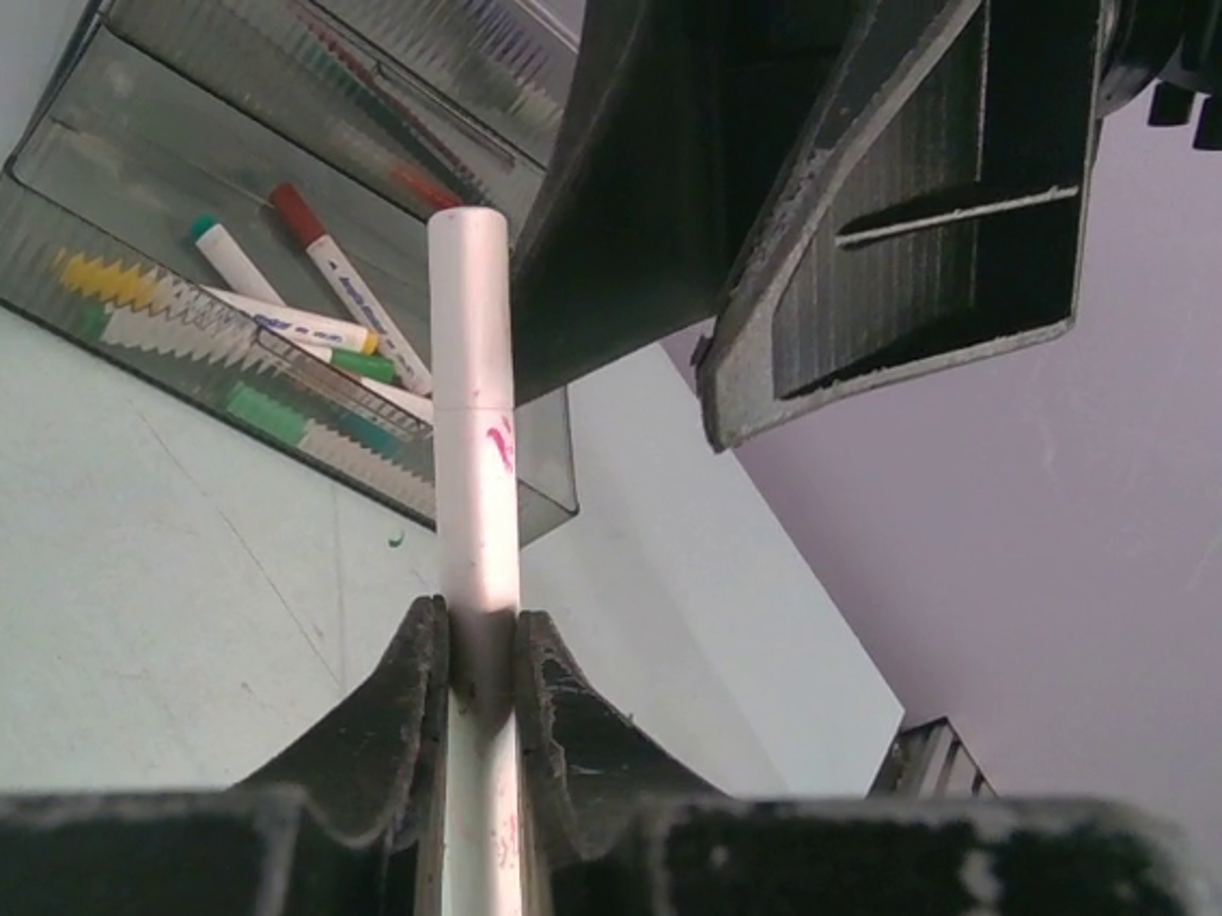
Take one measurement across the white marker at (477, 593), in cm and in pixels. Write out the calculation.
True size ≈ 1.1 cm
Opposite edges: (445, 594), (518, 592)
Size in the image = √((518 − 445)² + (594 − 592)²) = 73 px
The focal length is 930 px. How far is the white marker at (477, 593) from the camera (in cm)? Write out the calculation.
Depth = focal length × true size ÷ size in the image = 930 × 1.1 ÷ 73 = 14.0 cm
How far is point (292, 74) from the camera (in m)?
0.347
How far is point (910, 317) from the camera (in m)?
0.153
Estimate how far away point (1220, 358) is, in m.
0.554
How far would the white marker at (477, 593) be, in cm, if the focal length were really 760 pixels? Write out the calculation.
Depth = focal length × true size ÷ size in the image = 760 × 1.1 ÷ 73 = 11.5 cm
